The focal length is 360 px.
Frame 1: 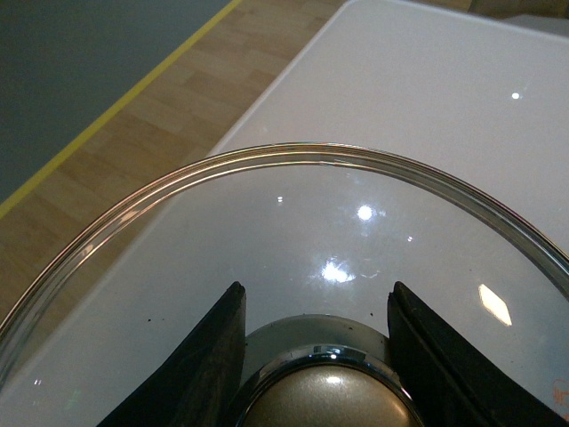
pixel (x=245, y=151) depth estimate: 6.8 in
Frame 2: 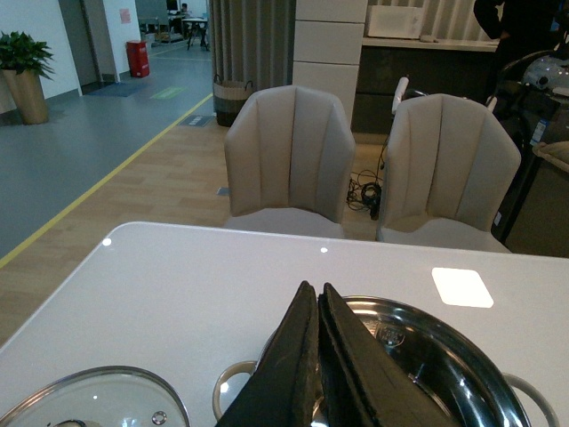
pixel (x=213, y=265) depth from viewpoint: 26.8 in
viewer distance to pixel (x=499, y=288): 25.6 in
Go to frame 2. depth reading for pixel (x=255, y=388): 2.5 in
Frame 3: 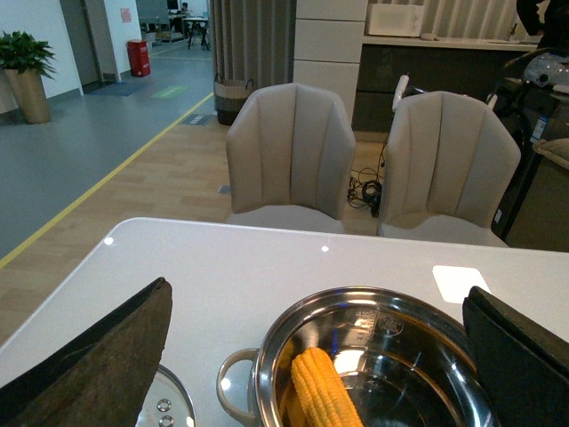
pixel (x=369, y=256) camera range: 28.2 in
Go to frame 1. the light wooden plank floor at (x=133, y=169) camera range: 51.0 in
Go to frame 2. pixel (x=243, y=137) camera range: 51.8 in
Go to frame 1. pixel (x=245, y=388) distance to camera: 3.0 in
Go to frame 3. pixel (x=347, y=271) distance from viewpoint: 26.5 in
